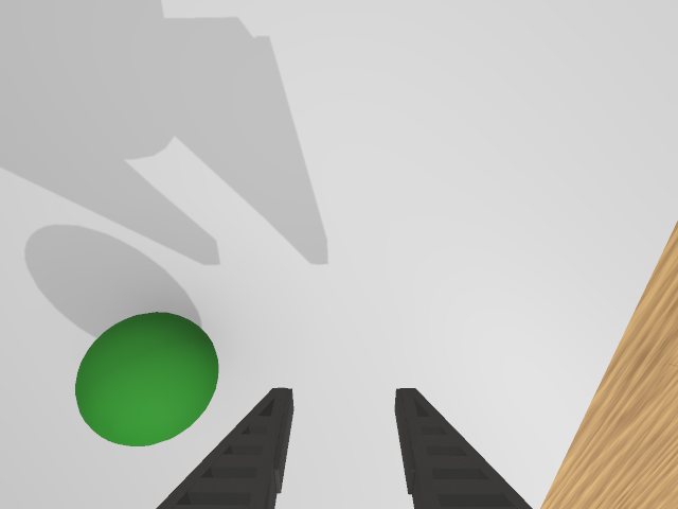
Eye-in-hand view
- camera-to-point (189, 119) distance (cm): 11.2
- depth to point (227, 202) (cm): 12.2
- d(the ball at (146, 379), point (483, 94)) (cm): 13.0
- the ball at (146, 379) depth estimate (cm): 10.4
